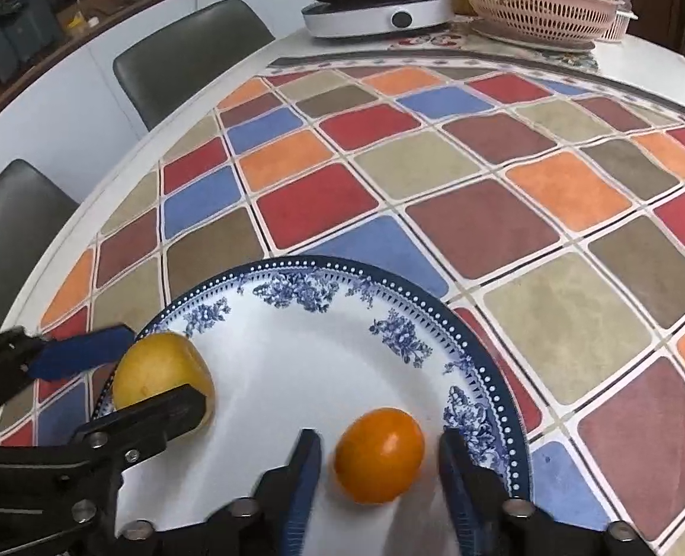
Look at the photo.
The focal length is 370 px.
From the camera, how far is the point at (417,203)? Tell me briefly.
From the lens, the point at (417,203) is about 0.217 m away.
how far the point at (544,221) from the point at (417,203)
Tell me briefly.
The straight-line distance between the point at (544,221) and the point at (417,203) is 0.077 m.
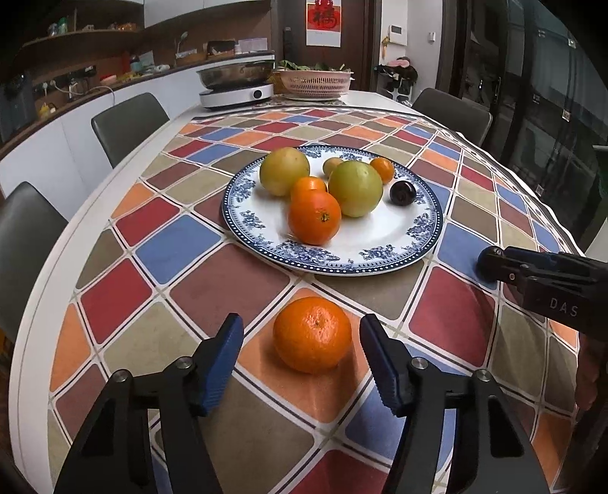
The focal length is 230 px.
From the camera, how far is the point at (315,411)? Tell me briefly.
From the lens, the point at (315,411) is about 0.105 m away.
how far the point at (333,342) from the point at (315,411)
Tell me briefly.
The straight-line distance between the point at (333,342) and the point at (315,411) is 0.043 m.
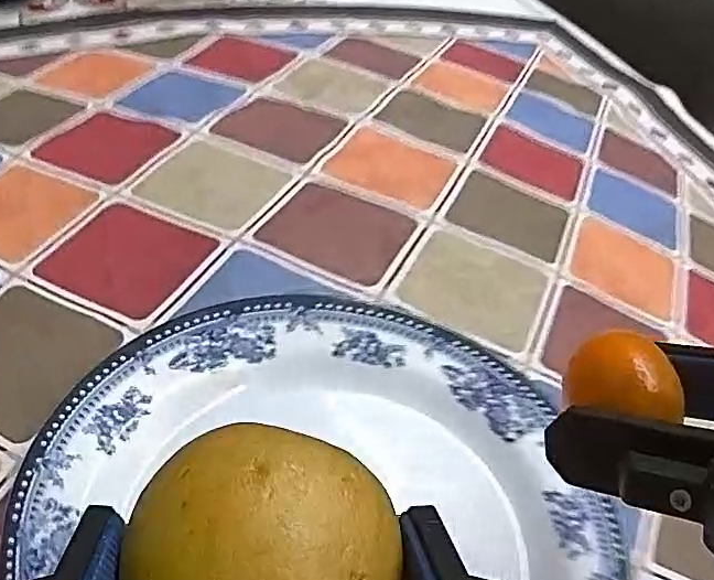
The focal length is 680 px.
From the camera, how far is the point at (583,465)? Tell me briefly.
From the lens, the point at (583,465) is about 0.141 m away.
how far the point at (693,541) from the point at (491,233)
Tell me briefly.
The straight-line distance between the point at (693,541) and the point at (491,233) is 0.197 m.
